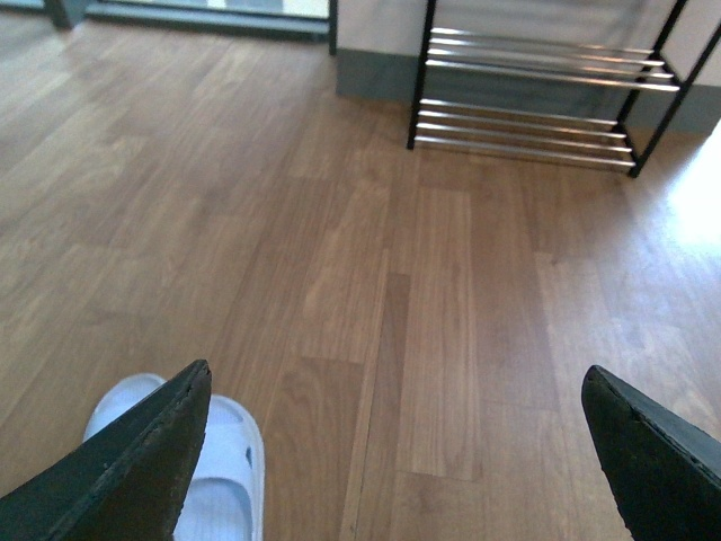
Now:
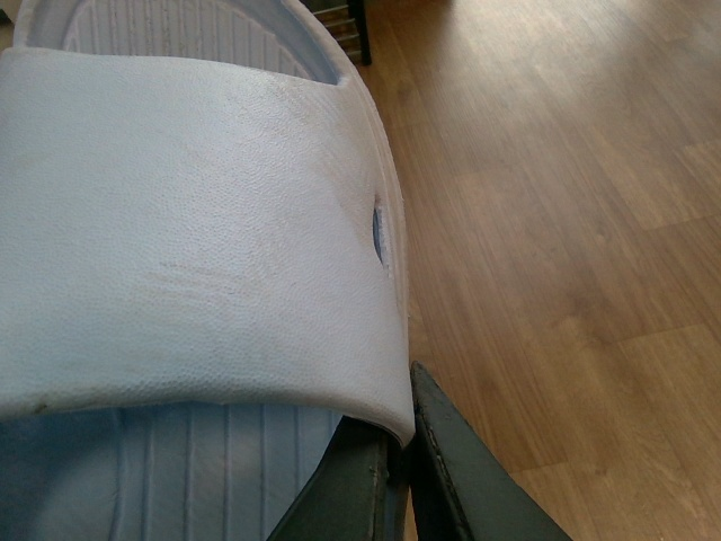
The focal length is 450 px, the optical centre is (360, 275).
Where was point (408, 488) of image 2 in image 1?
on the gripper
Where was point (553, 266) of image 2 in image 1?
hidden
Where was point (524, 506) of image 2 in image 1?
on the gripper
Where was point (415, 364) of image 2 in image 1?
on the gripper
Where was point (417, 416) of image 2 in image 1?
on the gripper
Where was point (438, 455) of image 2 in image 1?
on the gripper
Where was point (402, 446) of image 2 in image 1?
on the gripper
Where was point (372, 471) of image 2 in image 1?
on the gripper
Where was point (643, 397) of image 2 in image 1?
out of view
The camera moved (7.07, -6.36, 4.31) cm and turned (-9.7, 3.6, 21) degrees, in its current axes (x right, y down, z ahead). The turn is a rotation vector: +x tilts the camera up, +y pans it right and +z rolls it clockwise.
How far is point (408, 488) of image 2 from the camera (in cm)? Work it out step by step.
In image 1: it moves with the camera, so can't triangulate
Depth ≈ 8.3 cm
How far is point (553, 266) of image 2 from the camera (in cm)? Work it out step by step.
In image 1: hidden, so can't triangulate
Depth ≈ 60.8 cm
